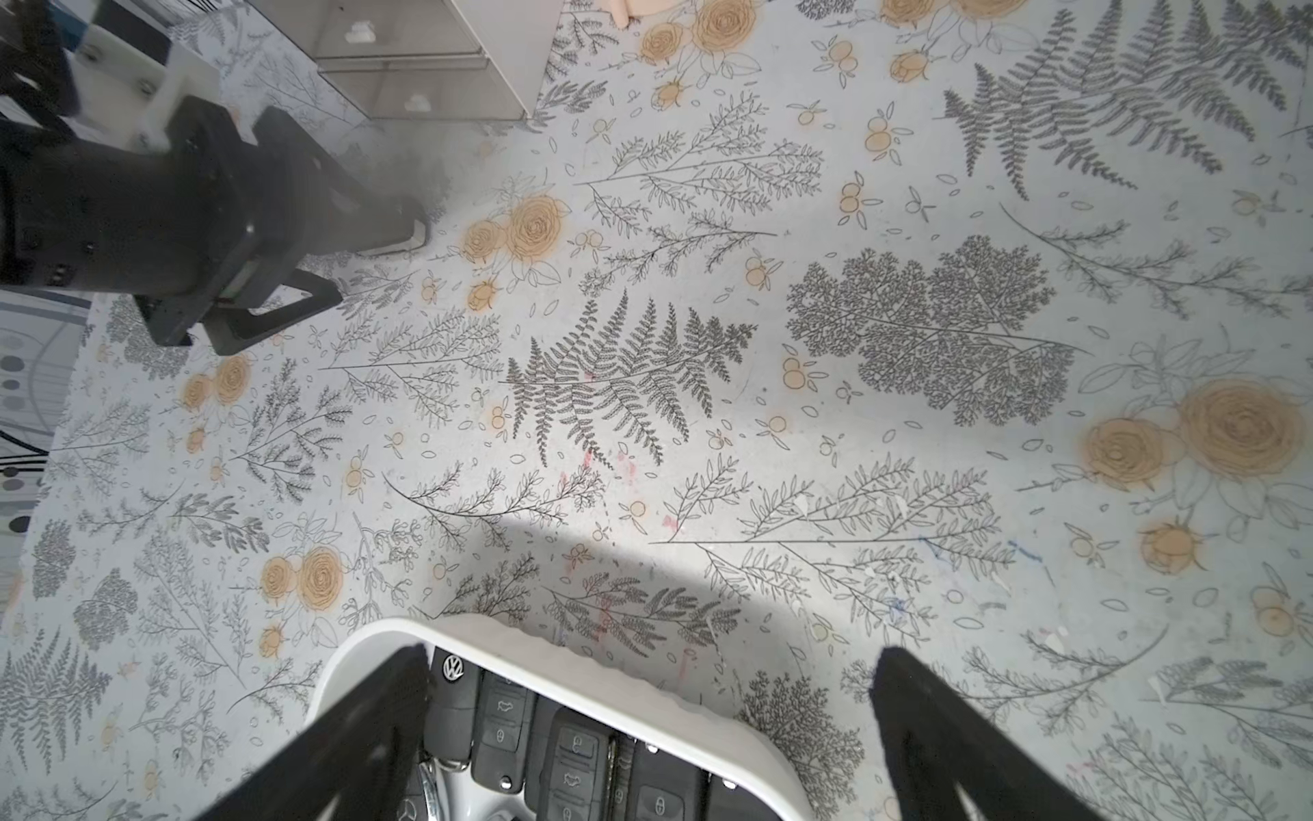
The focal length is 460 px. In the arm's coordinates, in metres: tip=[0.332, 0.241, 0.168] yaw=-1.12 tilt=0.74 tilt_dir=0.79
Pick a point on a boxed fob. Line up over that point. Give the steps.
Boxed fob: pixel (455, 711)
Going straight down, the gripper lands at: (738, 586)
Offset right in the picture ≈ -0.153 m
Offset up in the picture ≈ -0.065 m
Picture right, in the arm's axes = (cos(yaw), sin(yaw)) = (cos(-1.12), sin(-1.12)) = (0.436, -0.900)
Picture up, in the arm's axes = (-sin(yaw), cos(yaw)) = (0.900, 0.436)
Move = offset right × picture right + offset up × picture up = -0.153 × (0.436, -0.900) + (-0.065) × (0.900, 0.436) = (-0.125, 0.109) m
Goal = tip + move = (0.332, 0.241) + (-0.125, 0.109) = (0.207, 0.350) m
Distance to move = √((-0.125)² + 0.109²) = 0.166 m
Lined up before moving (within 0.02 m)? 0.166 ≥ 0.02, so no
